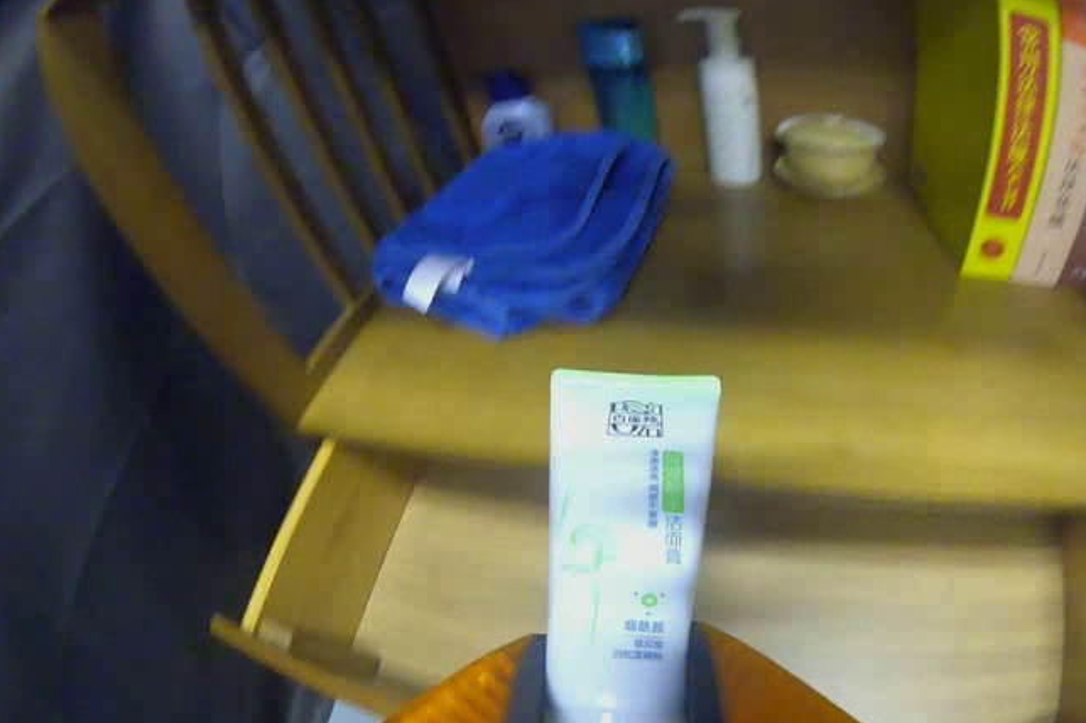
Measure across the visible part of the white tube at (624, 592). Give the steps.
Real span ≈ 3.2 cm
Edges: (548, 589), (693, 595)
Apparent span = √((693 - 548)² + (595 - 589)²) = 145 px
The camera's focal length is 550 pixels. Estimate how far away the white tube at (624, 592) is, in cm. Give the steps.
Distance from the camera = focal length · real span / apparent span = 550 · 3.2 / 145 = 12.1 cm
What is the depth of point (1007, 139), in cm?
26.3
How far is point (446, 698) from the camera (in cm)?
10.0
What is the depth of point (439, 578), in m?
0.45
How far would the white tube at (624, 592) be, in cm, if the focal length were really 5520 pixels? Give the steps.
Distance from the camera = focal length · real span / apparent span = 5520 · 3.2 / 145 = 121.8 cm
